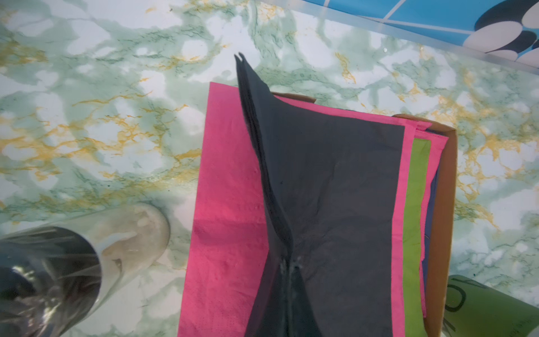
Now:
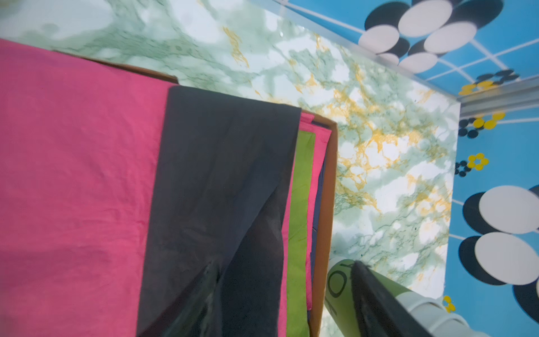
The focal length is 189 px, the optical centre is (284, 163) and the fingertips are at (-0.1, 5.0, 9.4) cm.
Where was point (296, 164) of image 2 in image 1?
[410, 170]
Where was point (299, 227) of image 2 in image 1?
[412, 231]
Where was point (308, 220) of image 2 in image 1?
[421, 226]
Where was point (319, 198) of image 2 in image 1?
[432, 205]
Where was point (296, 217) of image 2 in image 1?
[410, 221]
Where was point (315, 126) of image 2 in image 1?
[430, 133]
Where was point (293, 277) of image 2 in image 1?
[407, 280]
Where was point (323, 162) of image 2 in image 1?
[437, 169]
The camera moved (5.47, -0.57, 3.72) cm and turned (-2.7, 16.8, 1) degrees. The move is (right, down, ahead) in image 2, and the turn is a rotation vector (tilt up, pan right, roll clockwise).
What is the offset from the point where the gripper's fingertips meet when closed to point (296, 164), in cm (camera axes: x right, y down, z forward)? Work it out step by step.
Same point in image 1: (410, 170)
Lens distortion: small
With the camera's turn undone = (410, 170) rotated by (2.7, -16.8, -1) degrees = (341, 159)
Shift in x = 341 - 296 = 45 px
Pixels from centre = 341 - 284 = 57 px
Depth = (focal length * move right - pixels from centre * move ahead) / shift = (189 * 5.47 - 57 * 3.72) / 45 = (1033.83 - 212.04) / 45 = 821.79 / 45 = 18.3 cm
Right of the camera = (x - centre x) * depth / focal length = (296 - 284) * 18.3 / 189 = 1.2 cm
Down from the camera = (y - centre y) * depth / focal length = (164 - 163) * 18.3 / 189 = 0.1 cm
From the fingertips = (right, down, depth) - fingertips = (1.2, 0.1, 18.3) - (-0.1, 5.0, 9.4) = (1.3, -4.9, 8.9) cm
Is that point where the fingertips would close? no
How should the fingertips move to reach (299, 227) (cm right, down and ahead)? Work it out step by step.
Same point in image 1: (412, 231)
Lens distortion: small
With the camera's turn undone = (412, 231) rotated by (2.7, -16.8, -1) degrees = (343, 211)
Shift in x = 343 - 299 = 44 px
Pixels from centre = 343 - 284 = 59 px
Depth = (focal length * move right - pixels from centre * move ahead) / shift = (189 * 5.47 - 59 * 3.72) / 44 = (1033.83 - 219.48) / 44 = 814.35 / 44 = 18.5 cm
Right of the camera ~ 1.4 cm
Down from the camera ~ 5.9 cm
From the fingertips = (right, down, depth) - fingertips = (1.4, 5.9, 18.5) - (-0.1, 5.0, 9.4) = (1.5, 0.9, 9.1) cm
Is that point where the fingertips would close? no
